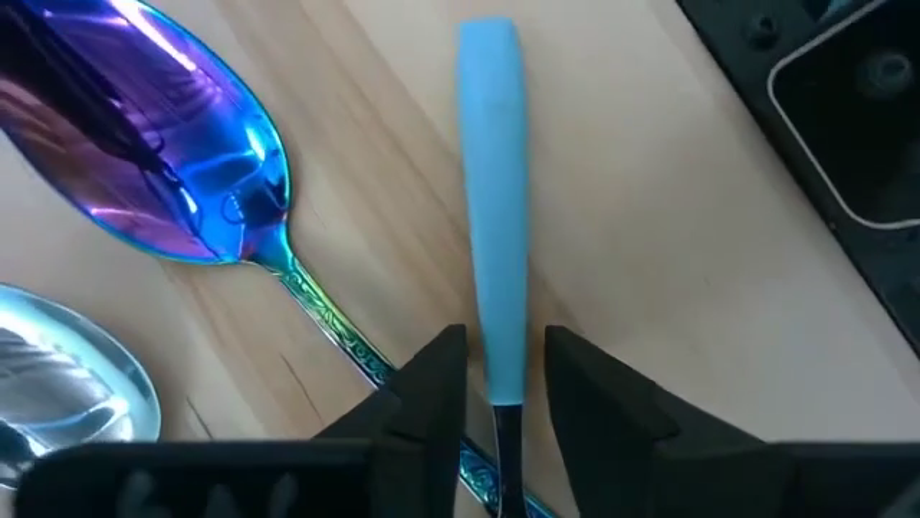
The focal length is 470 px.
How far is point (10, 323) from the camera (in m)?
0.087
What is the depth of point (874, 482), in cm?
3.6
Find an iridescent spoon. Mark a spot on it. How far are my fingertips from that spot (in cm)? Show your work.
Where the fingertips would meet: pixel (507, 344), depth ≈ 11.0 cm
Iridescent spoon: pixel (187, 146), depth ≈ 8.8 cm
Ahead = object depth - fingertip depth = 8.8 - 11.0 = -2.2 cm
Right of the fingertips ≈ -6.3 cm
Down from the fingertips ≈ -4.1 cm
Total distance = √(ahead² + right² + down²) = √((-2.2)² + (-6.3)² + (-4.1)²) = 7.8 cm
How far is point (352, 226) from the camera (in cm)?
9.7
